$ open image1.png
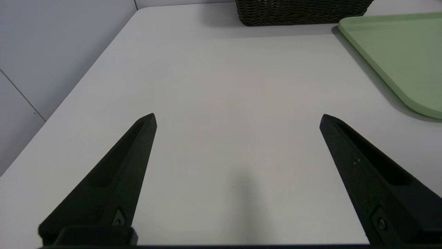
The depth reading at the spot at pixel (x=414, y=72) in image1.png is 294 mm.
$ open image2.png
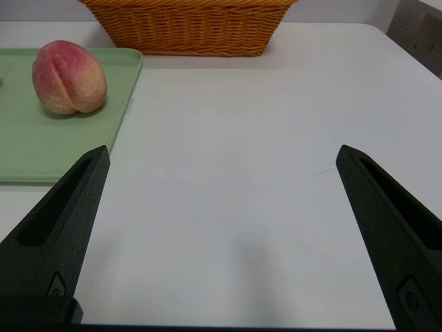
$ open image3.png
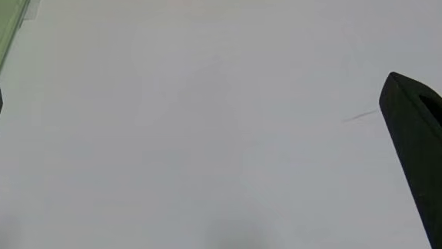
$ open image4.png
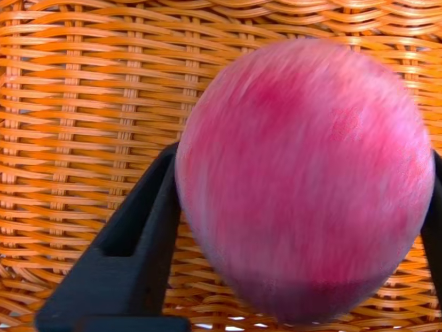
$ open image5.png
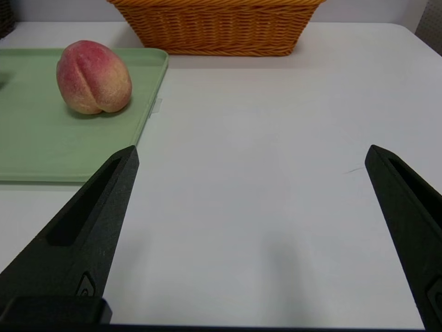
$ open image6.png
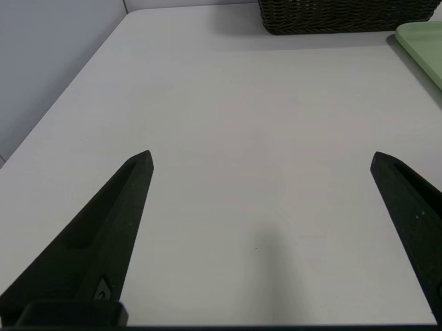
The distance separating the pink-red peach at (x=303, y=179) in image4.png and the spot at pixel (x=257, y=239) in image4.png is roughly 17 mm.
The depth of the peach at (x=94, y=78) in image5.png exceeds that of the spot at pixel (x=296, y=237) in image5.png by 74 mm.
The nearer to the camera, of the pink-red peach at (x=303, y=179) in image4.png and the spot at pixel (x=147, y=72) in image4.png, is the pink-red peach at (x=303, y=179) in image4.png.
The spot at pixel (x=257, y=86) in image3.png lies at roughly 291 mm from the camera.
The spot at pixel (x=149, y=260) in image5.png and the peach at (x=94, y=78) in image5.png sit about 187 mm from each other.
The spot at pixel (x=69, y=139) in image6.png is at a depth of 305 mm.
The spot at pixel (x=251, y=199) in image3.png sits 233 mm from the camera.
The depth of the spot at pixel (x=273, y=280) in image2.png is 197 mm.
